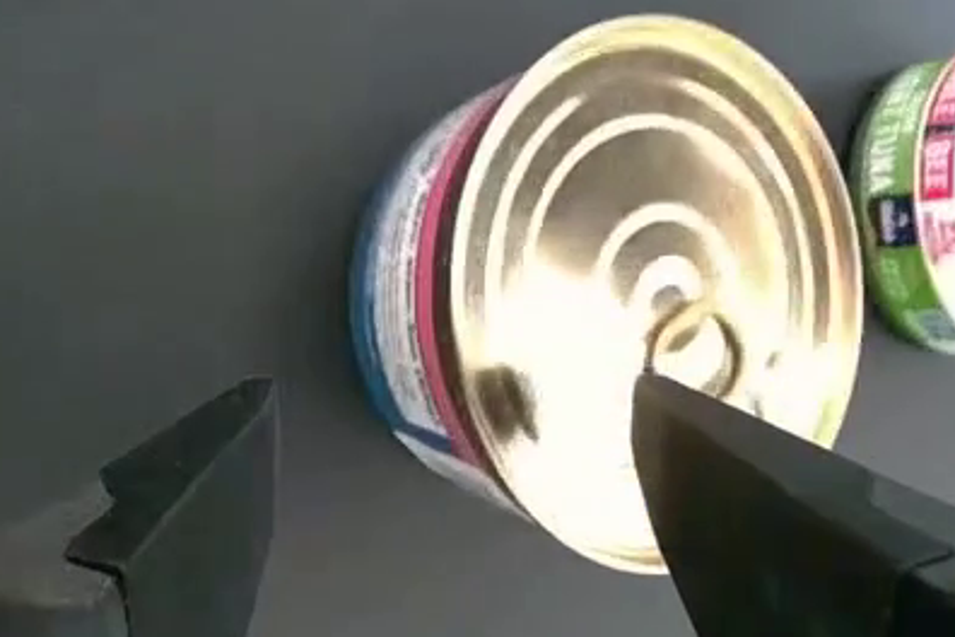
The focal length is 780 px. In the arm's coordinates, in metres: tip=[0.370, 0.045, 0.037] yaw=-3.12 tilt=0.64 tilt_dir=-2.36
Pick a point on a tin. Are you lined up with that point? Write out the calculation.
Tin: at (635, 288)
Where the gripper would land, going straight down: (447, 418)
Offset right in the image: about 0.029 m
Offset up in the image: about 0.018 m
Image right, in the arm's axes = (cos(yaw), sin(yaw)) = (cos(-3.12), sin(-3.12)) = (-1.000, -0.022)
Image up, in the arm's axes = (-sin(yaw), cos(yaw)) = (0.022, -1.000)
Move = offset right * image right + offset up * image up = 0.029 * (-1.000, -0.022) + 0.018 * (0.022, -1.000) = (-0.029, -0.019) m
New position = tip + move = (0.370, 0.045) + (-0.029, -0.019) = (0.341, 0.026) m
Distance to move = sqrt((-0.029)^2 + (-0.019)^2) = 0.035 m
Lined up (within 0.02 m)? 0.035 >= 0.02, so no
